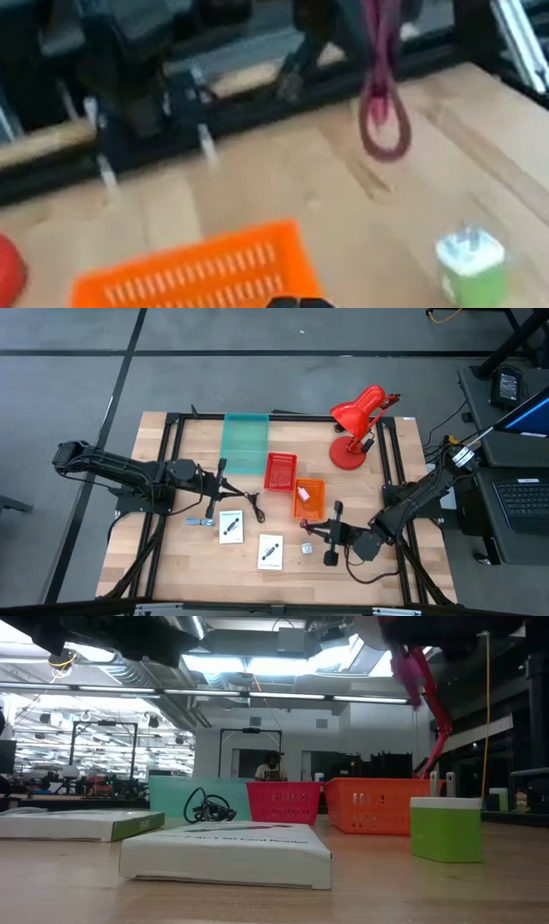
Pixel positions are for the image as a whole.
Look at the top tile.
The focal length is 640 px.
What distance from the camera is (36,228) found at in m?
0.60

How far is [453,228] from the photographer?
469mm

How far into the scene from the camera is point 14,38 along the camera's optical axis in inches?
35.73

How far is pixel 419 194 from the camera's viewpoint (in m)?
0.52

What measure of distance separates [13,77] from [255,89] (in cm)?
41.8

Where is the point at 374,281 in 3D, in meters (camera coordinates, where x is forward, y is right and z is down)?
(0.436, 0.068, 0.088)

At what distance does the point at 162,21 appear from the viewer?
0.59 meters

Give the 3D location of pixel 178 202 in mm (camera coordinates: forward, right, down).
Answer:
(584, -89, 45)

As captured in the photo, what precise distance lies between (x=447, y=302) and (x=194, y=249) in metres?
0.17

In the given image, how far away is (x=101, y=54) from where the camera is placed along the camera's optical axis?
1.962 feet

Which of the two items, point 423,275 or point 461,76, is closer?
point 423,275

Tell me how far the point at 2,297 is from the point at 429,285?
1.077ft

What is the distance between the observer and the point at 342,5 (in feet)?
1.06

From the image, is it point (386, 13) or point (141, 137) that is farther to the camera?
point (141, 137)

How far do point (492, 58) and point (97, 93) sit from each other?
1.346ft

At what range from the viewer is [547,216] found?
1.505 ft

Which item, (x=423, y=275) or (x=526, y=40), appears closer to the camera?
(x=423, y=275)
